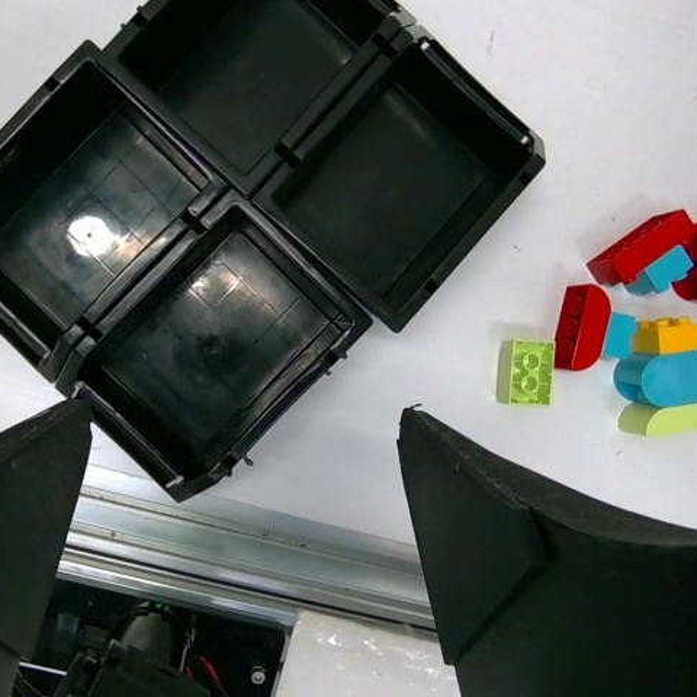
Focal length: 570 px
1. How much farther forward along the approach axis is the black tray at pixel (230, 330) than the fingertips, in millimetres? Roughly is fine.
199
2. How far forward of the tool tip is the small lime green plastic brick at pixel (527, 362), along the tool axis, in millimetres? Roughly is fine.
182
3. Sideways move to line up with the small lime green plastic brick at pixel (527, 362), please. Measure in millimetres. Roughly is fine. Count right as positive.
+199
4. Robot, is the yellow lego at pixel (673, 334) under 200 mm from your finger tips?
No
5. Which way, and how far, should the hand shift sideways to be centered on the black tray at pixel (230, 330), in millimetres? Roughly is fine. Positive means right.
-21
